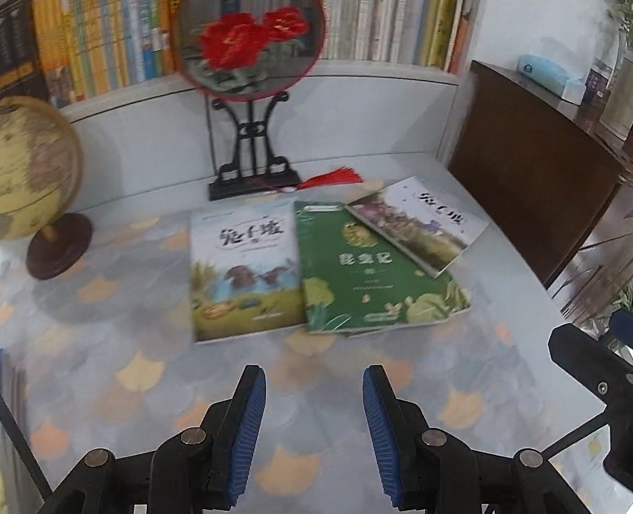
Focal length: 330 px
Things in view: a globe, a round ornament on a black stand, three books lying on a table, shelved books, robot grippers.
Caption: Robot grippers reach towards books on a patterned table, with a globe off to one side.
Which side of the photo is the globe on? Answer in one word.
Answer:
Left
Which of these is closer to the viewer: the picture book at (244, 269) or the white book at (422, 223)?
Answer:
I'd say the picture book.
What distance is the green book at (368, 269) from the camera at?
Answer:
Looks like 406 mm.
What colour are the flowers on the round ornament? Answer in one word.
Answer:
Red
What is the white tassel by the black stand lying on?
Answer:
The tassel is red, not white, and it lies on the table near the books.
